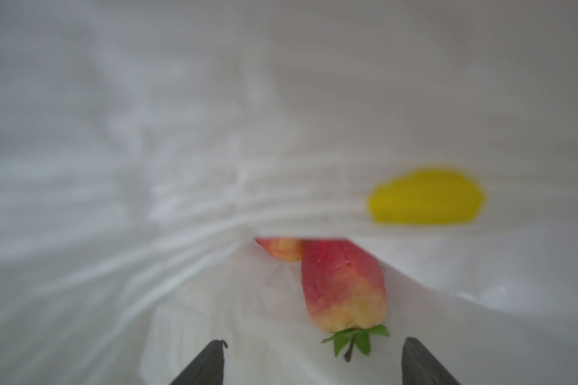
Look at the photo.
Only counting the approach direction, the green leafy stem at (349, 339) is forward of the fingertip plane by 4.8cm.
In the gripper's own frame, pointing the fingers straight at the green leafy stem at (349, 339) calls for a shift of 3.7cm to the right and 5.7cm down.
